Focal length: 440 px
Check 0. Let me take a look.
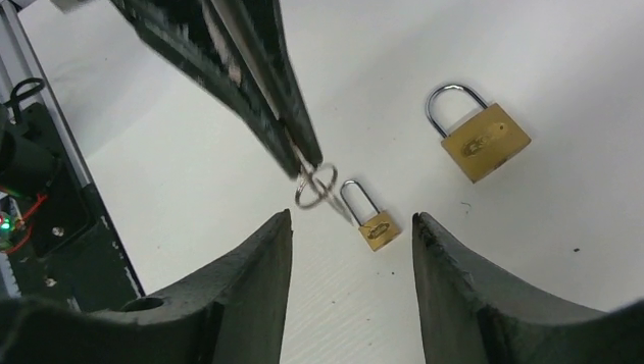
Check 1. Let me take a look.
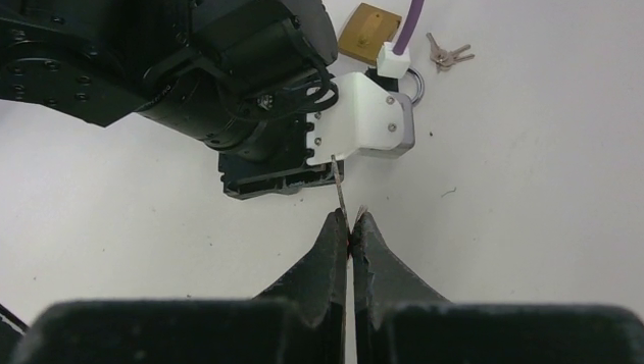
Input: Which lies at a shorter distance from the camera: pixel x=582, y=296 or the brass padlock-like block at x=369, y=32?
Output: Pixel x=582, y=296
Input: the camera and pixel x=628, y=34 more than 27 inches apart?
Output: Nope
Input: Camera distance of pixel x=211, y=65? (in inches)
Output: ~8.6 inches
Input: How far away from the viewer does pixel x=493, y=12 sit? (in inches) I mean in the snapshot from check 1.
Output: ~19.2 inches
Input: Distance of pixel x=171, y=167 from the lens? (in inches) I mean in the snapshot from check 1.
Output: ~18.2 inches
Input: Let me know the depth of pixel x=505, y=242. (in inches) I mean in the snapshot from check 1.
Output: ~15.7 inches
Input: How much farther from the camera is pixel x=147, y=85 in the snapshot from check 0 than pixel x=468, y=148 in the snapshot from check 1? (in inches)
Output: 4.4 inches
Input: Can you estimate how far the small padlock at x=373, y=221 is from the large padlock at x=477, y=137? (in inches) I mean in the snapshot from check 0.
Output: ~5.0 inches
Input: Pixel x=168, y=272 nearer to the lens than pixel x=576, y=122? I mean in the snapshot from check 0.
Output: Nope
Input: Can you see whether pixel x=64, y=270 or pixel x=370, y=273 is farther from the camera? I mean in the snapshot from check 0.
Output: Pixel x=64, y=270
